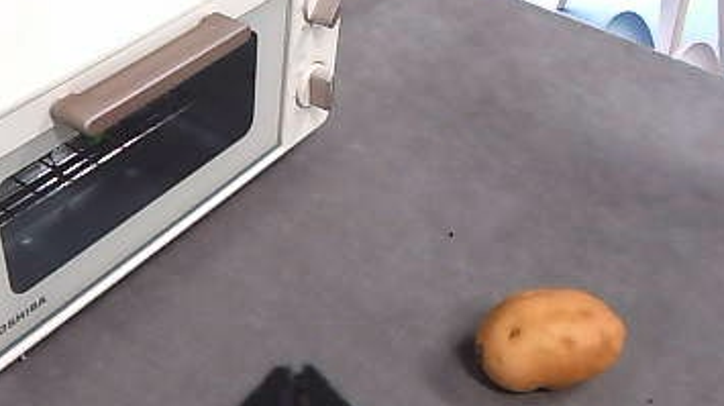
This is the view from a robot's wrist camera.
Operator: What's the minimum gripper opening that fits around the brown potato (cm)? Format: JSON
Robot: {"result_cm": 6.2}
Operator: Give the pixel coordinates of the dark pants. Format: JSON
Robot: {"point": null}
